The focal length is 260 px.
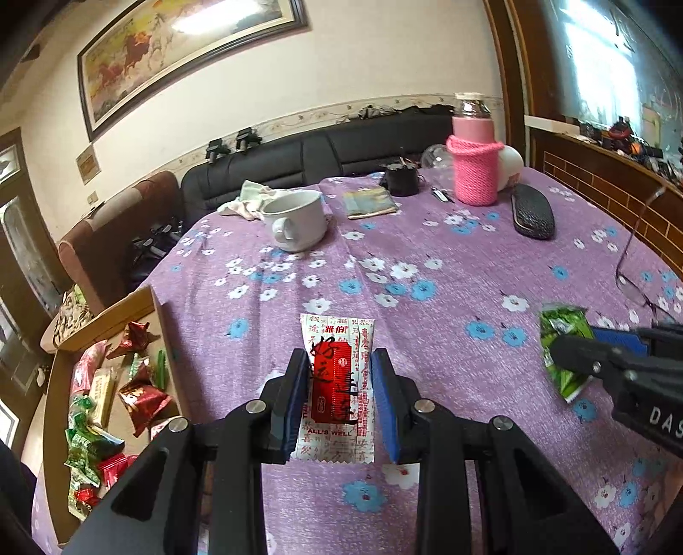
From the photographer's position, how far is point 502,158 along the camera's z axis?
35.3cm

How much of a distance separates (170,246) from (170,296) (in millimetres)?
1151

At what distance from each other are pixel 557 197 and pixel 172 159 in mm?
2078

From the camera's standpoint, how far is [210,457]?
0.063 metres

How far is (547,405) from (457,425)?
13.2cm

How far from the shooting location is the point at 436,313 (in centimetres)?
22.2

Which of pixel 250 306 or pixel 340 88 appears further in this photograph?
pixel 340 88

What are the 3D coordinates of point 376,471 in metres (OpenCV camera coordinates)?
(0.022, 0.112, 0.129)

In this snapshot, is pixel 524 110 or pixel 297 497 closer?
pixel 297 497

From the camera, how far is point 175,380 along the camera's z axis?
0.175 meters

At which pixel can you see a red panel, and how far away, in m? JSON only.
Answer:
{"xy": [337, 384], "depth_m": 0.111}

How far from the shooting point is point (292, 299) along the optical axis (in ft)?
0.885

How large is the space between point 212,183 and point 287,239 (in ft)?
4.366

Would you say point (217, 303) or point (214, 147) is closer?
point (217, 303)

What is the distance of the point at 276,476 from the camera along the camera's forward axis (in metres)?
0.133

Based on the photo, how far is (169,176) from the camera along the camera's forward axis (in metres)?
1.422

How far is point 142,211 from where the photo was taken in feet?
3.788

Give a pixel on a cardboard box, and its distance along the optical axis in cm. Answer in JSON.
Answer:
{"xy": [127, 308], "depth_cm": 28.1}

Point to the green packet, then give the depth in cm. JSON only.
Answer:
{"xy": [559, 328], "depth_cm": 11.2}

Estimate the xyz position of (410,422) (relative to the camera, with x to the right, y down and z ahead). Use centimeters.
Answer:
(2.2, 4.3, 7.3)
